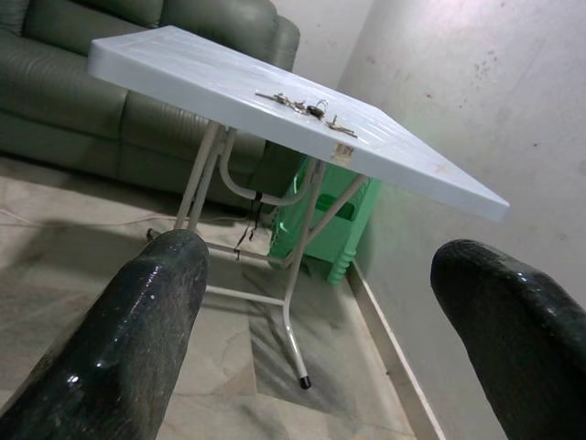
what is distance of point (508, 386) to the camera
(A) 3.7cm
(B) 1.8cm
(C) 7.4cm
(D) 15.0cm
(C)
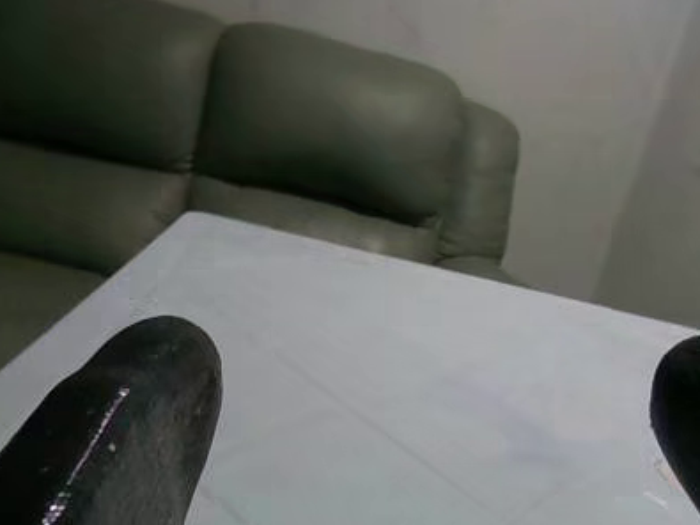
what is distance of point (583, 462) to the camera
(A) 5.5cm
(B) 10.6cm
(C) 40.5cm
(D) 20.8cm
(C)
